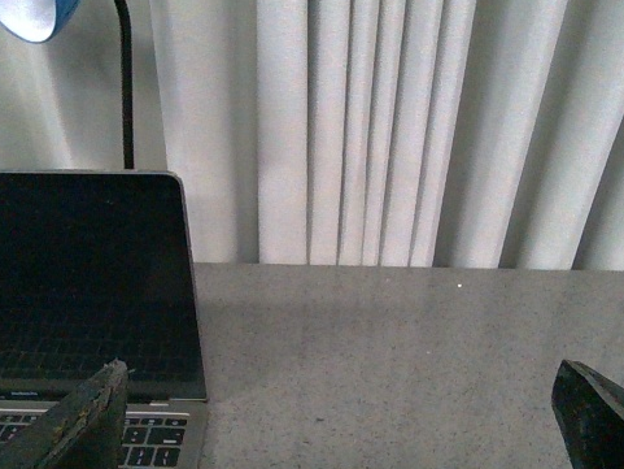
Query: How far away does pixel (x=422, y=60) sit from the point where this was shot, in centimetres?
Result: 50.3 cm, roughly.
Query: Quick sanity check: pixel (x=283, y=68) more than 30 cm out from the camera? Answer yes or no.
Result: Yes
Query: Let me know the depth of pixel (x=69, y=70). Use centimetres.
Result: I'd estimate 51.7 cm.
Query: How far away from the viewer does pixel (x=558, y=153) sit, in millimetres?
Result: Maybe 582 mm.
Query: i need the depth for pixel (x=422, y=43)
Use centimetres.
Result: It's roughly 49.5 cm from the lens.
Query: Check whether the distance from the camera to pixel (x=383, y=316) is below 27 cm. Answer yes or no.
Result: No
